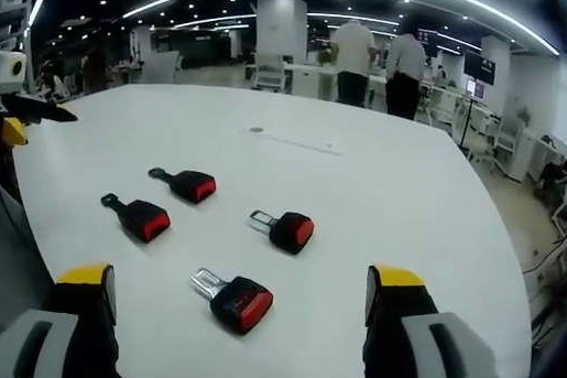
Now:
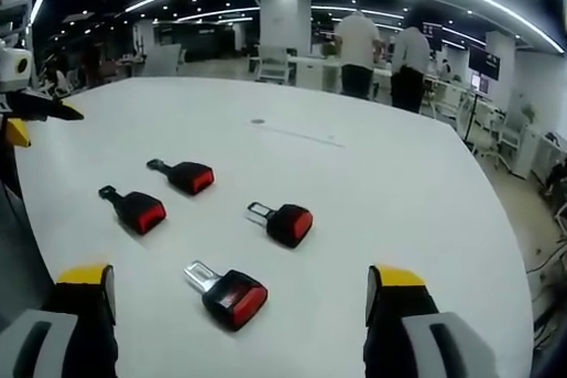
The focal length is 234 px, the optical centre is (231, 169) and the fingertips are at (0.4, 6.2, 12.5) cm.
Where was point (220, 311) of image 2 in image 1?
[227, 316]
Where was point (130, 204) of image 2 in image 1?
[134, 212]
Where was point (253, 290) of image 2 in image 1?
[259, 295]
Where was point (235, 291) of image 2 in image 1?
[242, 297]
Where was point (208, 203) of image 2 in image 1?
[211, 211]
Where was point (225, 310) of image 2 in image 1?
[232, 315]
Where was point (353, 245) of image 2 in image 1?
[353, 250]
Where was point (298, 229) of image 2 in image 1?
[300, 236]
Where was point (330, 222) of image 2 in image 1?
[330, 227]
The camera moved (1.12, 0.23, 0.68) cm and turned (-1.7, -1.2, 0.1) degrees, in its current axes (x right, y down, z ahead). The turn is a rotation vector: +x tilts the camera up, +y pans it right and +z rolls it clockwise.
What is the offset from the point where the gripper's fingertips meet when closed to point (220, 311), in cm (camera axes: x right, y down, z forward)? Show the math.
In image 1: (227, 316)
Lens distortion: too large to triangulate
Depth ≈ 18.2 cm
Right of the camera ≈ -1.0 cm
Down from the camera ≈ 12.8 cm
Offset = (right, down, depth) − fingertips = (-1.0, 12.8, 18.2) − (0.4, 6.2, 12.5) = (-1.4, 6.6, 5.7) cm
Between the fingers? no
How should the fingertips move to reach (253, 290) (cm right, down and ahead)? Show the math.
In image 1: (259, 295)
Lens distortion: too large to triangulate
Depth ≈ 19.6 cm
Right of the camera ≈ 2.0 cm
Down from the camera ≈ 11.3 cm
Offset = (right, down, depth) − fingertips = (2.0, 11.3, 19.6) − (0.4, 6.2, 12.5) = (1.6, 5.1, 7.1) cm
Between the fingers? no
